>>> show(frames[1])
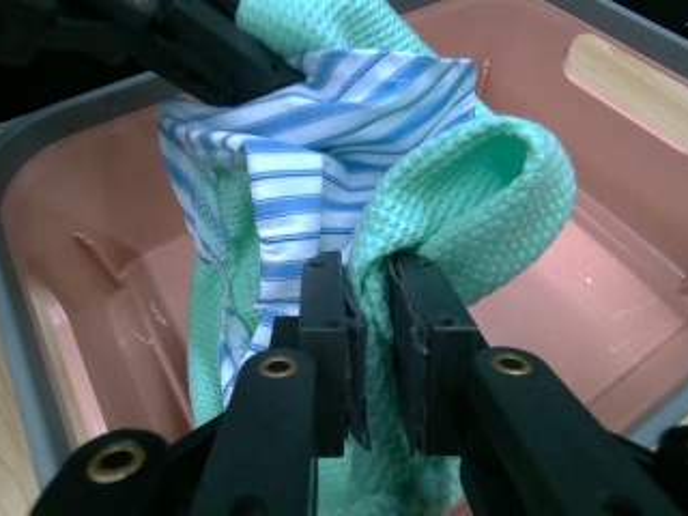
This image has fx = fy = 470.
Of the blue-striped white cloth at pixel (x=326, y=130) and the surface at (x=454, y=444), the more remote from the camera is the blue-striped white cloth at pixel (x=326, y=130).
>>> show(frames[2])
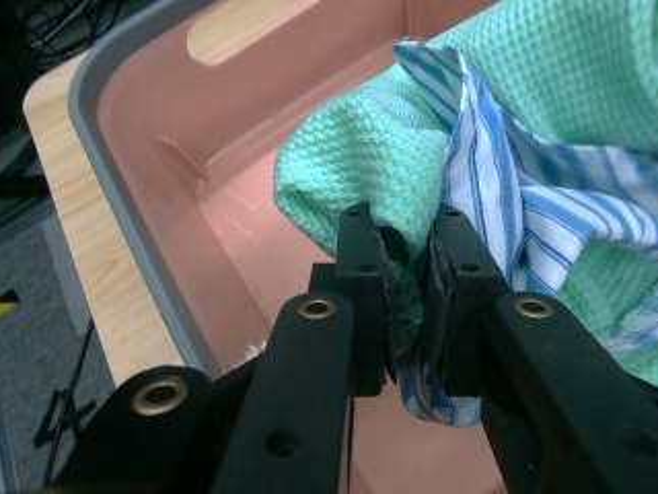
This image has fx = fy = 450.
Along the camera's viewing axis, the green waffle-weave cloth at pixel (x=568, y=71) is 11 cm out.
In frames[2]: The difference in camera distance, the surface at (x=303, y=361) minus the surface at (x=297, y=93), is -21 cm.
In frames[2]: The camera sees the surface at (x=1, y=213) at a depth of 120 cm.
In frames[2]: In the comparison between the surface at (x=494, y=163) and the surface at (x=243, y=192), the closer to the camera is the surface at (x=494, y=163).
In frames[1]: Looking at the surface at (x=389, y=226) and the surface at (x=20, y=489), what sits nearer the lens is the surface at (x=389, y=226).
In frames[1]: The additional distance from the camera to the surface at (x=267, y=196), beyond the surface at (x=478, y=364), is 3 cm.
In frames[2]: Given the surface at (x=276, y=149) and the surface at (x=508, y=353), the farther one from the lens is the surface at (x=276, y=149).
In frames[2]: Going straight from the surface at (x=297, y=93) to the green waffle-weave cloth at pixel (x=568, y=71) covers 19 cm.
